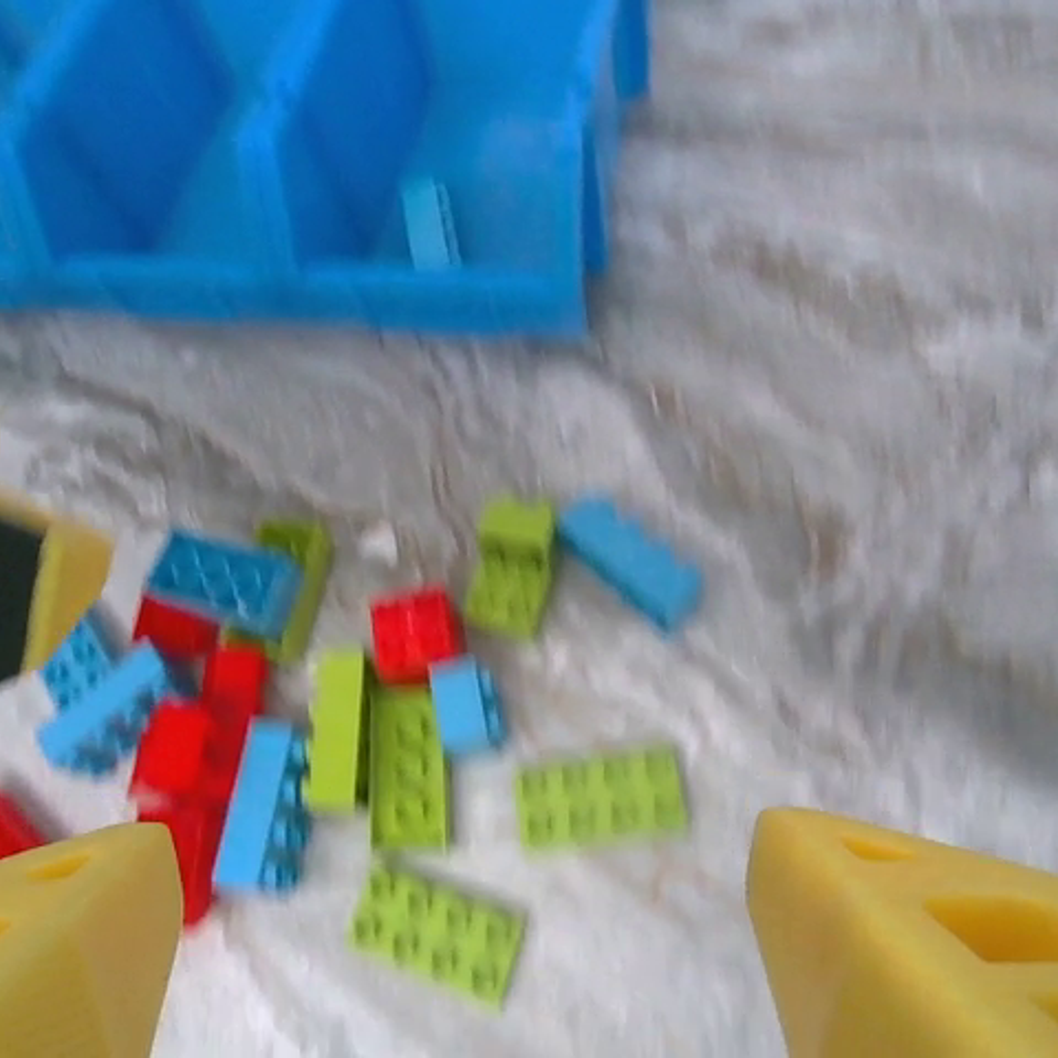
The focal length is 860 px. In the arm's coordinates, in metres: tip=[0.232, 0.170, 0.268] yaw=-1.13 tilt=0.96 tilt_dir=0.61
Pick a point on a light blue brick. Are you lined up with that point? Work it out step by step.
Light blue brick: pixel (609, 541)
Going straight down, the gripper lands at: (630, 952)
Offset right in the image ≈ 0.010 m, after correcting for the viewing angle (in raw pixels, the point is left of the landing spot)
Offset up in the image ≈ 0.151 m
Image right, in the arm's axes = (cos(yaw), sin(yaw)) = (cos(-1.13), sin(-1.13)) = (0.427, -0.904)
Image up, in the arm's axes = (-sin(yaw), cos(yaw)) = (0.904, 0.427)
Move = offset right × image right + offset up × image up = 0.010 × (0.427, -0.904) + 0.151 × (0.904, 0.427) = (0.141, 0.055) m
Goal = tip + move = (0.232, 0.170) + (0.141, 0.055) = (0.373, 0.225) m
Distance to move = √(0.141² + 0.055²) = 0.151 m
Lined up (within 0.02 m)? 0.151 ≥ 0.02, so no
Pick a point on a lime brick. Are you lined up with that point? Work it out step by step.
Lime brick: pixel (457, 937)
Going straight down, the gripper lands at: (630, 952)
Offset right in the image ≈ -0.062 m
Offset up in the image ≈ 0.006 m
Image right, in the arm's axes = (cos(yaw), sin(yaw)) = (cos(-1.13), sin(-1.13)) = (0.427, -0.904)
Image up, in the arm's axes = (-sin(yaw), cos(yaw)) = (0.904, 0.427)
Move = offset right × image right + offset up × image up = -0.062 × (0.427, -0.904) + 0.006 × (0.904, 0.427) = (-0.021, 0.059) m
Goal = tip + move = (0.232, 0.170) + (-0.021, 0.059) = (0.211, 0.229) m
Distance to move = √((-0.021)² + 0.059²) = 0.063 m
Lined up (within 0.02 m)? 0.063 ≥ 0.02, so no
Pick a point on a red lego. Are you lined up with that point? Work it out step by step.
Red lego: pixel (417, 633)
Going straight down, the gripper lands at: (630, 952)
Offset right in the image ≈ -0.068 m
Offset up in the image ≈ 0.117 m
Image right, in the arm's axes = (cos(yaw), sin(yaw)) = (cos(-1.13), sin(-1.13)) = (0.427, -0.904)
Image up, in the arm's axes = (-sin(yaw), cos(yaw)) = (0.904, 0.427)
Move = offset right × image right + offset up × image up = -0.068 × (0.427, -0.904) + 0.117 × (0.904, 0.427) = (0.077, 0.111) m
Goal = tip + move = (0.232, 0.170) + (0.077, 0.111) = (0.309, 0.281) m
Distance to move = √(0.077² + 0.111²) = 0.135 m
Lined up (within 0.02 m)? 0.135 ≥ 0.02, so no
